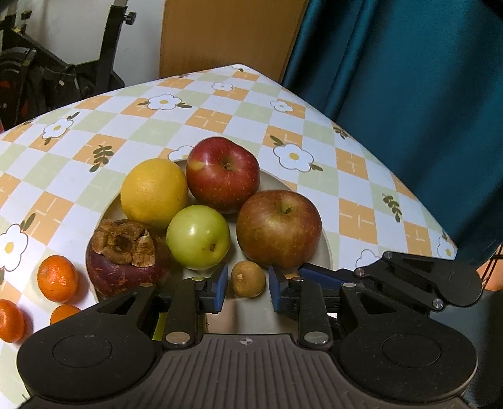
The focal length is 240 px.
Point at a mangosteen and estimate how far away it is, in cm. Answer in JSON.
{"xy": [126, 258], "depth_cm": 11.7}
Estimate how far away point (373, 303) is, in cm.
7.6
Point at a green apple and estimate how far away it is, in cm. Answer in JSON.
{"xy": [198, 238], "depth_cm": 15.2}
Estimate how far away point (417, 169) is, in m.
0.330
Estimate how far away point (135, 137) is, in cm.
26.2
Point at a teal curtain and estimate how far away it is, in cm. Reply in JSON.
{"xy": [409, 94], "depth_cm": 28.6}
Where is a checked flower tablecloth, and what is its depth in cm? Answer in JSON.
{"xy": [220, 120], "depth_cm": 31.5}
